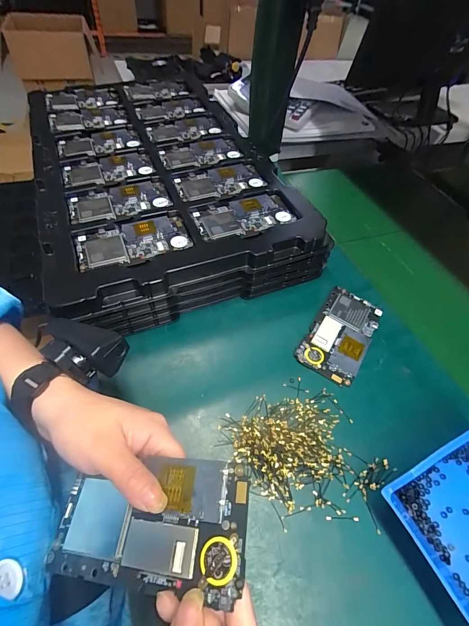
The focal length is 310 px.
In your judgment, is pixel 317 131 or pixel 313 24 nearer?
pixel 313 24

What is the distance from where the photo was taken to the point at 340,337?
13.96 inches

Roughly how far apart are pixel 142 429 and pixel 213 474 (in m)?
0.056

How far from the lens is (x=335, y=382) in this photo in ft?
1.074

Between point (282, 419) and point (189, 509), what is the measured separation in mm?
141

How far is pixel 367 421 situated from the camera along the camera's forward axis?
306mm

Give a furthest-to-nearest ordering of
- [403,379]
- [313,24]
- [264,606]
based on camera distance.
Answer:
1. [313,24]
2. [403,379]
3. [264,606]

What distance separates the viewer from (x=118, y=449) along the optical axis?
0.629ft

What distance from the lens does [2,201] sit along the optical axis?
91.5 centimetres

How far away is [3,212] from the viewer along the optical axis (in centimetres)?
89.5

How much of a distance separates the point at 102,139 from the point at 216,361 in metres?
0.414

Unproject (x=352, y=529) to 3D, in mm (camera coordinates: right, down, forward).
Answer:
(97, 178, 252)

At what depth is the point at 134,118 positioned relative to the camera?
1.731ft

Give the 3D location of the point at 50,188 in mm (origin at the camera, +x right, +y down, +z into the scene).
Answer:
(-251, -170, 419)

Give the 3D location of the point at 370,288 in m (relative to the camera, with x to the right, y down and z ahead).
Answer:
(0.182, -0.032, 0.410)

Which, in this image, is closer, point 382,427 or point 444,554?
point 444,554

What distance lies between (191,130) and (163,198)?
0.195m

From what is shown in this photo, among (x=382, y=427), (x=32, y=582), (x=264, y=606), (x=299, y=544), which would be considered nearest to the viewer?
(x=32, y=582)

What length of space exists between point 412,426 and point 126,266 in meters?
0.340

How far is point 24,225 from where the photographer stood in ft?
2.857

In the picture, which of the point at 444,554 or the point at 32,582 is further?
the point at 444,554

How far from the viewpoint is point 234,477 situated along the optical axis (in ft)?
0.612

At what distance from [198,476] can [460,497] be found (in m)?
0.238
